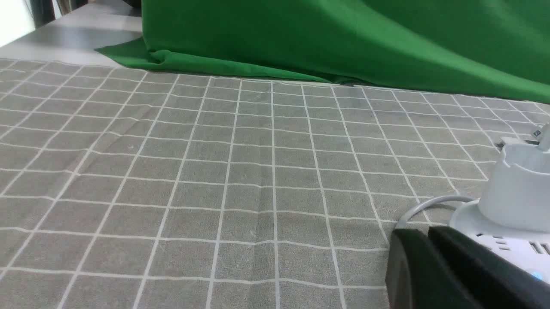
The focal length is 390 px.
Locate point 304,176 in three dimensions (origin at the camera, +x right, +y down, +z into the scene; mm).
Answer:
(28, 17, 380)

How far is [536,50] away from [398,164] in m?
0.354

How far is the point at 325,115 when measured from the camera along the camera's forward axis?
19.18 inches

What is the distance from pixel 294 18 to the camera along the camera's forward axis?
0.536 m

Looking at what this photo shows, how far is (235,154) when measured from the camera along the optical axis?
0.403 metres

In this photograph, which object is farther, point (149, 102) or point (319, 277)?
point (149, 102)

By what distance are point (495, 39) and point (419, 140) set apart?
248 mm

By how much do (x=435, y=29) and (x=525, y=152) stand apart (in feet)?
0.986

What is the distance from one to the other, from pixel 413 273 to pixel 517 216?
28.1 cm

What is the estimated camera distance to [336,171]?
0.391 meters

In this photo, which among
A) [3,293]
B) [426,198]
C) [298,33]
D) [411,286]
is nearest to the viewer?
[411,286]

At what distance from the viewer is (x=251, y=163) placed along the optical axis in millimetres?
392

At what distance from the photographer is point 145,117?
1.494 feet

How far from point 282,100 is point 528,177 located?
300 millimetres

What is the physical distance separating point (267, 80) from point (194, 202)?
0.280 meters

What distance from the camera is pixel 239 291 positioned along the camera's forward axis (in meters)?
0.267

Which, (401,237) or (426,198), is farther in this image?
(426,198)

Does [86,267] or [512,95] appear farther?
[512,95]

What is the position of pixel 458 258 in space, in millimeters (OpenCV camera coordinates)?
(45, 25, 97)

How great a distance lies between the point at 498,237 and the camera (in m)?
0.319

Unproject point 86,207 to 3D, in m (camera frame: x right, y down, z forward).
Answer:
(-0.159, 0.040, 0.325)

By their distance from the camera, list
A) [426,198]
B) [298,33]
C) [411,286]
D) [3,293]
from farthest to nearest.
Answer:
[298,33] > [426,198] > [3,293] > [411,286]

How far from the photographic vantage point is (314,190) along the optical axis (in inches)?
14.29
